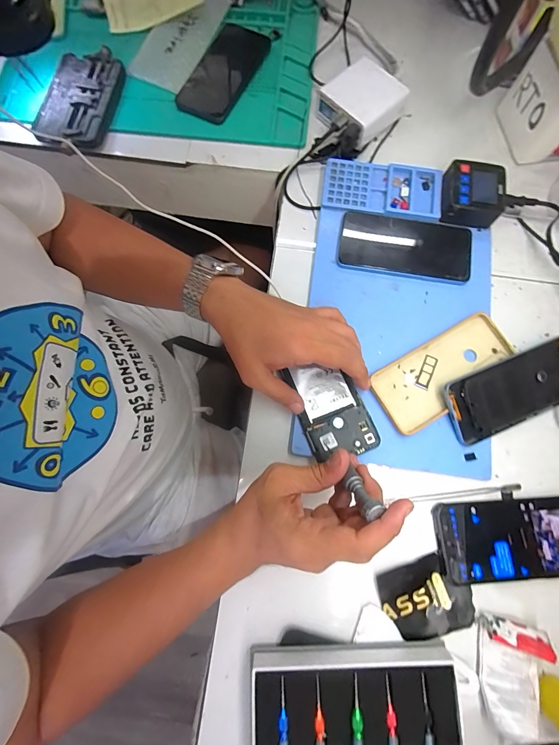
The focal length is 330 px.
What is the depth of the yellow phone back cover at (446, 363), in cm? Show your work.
Edge pixels: (384, 411), (503, 335)
Real span ≈ 16.3 cm
Span in pixels = sqrt((503 - 384)^2 + (411 - 335)^2) = 141 px
Distance from the camera = focal length * real span / span in pixels = 330 * 16.3 / 141 = 38.1 cm
